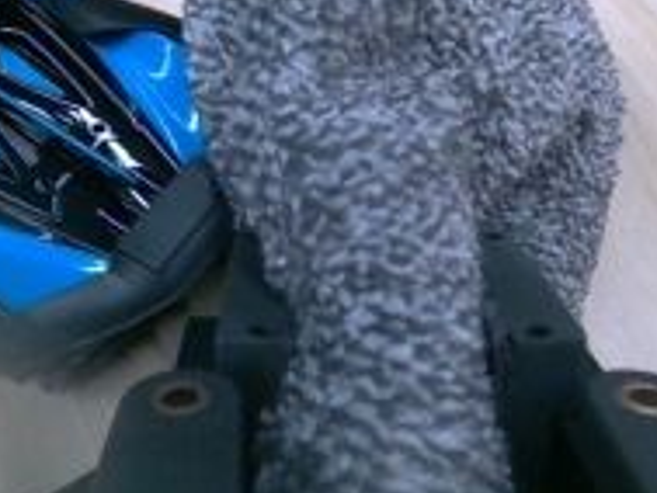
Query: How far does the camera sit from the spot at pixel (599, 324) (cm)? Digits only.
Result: 13.5
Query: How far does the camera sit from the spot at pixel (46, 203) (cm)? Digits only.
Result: 12.3
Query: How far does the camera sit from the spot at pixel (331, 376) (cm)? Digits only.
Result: 7.5
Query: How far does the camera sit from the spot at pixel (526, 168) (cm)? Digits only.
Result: 10.8
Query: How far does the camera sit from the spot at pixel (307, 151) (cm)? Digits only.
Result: 8.5
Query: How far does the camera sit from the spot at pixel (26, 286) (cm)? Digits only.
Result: 11.8
